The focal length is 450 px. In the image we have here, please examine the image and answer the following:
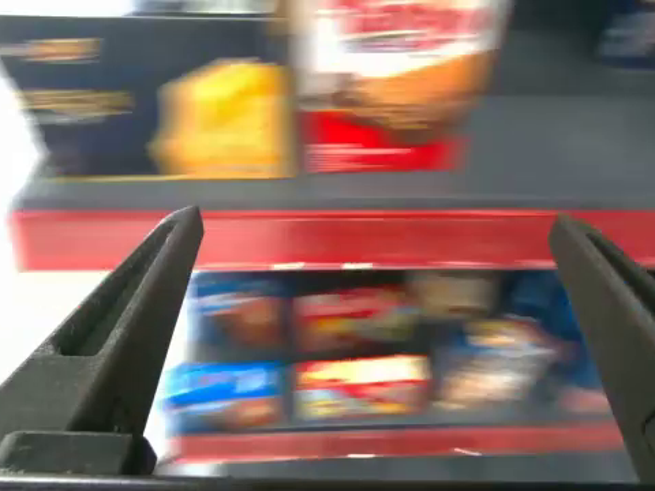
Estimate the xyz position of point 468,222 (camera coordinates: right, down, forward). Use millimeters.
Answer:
(82, -13, 256)

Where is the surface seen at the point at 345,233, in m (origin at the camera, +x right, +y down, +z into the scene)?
(0.011, -0.007, 0.259)

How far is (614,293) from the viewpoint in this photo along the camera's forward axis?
92mm

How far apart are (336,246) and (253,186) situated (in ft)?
0.207

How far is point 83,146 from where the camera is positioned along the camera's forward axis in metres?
0.257

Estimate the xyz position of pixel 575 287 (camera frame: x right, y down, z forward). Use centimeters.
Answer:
(6.1, 1.0, 10.8)

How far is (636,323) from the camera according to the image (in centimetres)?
8.4

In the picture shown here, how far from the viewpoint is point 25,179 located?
0.883 feet

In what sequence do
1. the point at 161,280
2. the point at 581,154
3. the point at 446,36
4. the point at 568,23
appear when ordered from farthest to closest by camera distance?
the point at 568,23
the point at 581,154
the point at 446,36
the point at 161,280

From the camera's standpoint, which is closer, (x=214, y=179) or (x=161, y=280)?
(x=161, y=280)

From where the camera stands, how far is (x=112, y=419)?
0.078 metres

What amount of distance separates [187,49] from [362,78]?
0.089 metres

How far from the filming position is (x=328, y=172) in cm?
28.3

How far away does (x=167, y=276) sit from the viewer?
4.05 inches

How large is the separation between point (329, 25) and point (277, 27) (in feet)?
0.083

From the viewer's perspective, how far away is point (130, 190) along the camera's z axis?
26.7cm

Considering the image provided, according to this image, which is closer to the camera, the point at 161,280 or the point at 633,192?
the point at 161,280

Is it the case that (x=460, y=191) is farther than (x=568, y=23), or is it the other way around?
(x=568, y=23)

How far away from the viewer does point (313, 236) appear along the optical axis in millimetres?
261

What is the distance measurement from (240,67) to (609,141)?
0.927 ft

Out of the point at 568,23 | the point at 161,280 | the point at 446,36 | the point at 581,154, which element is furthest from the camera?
the point at 568,23

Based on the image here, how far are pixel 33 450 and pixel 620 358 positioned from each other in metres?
0.105
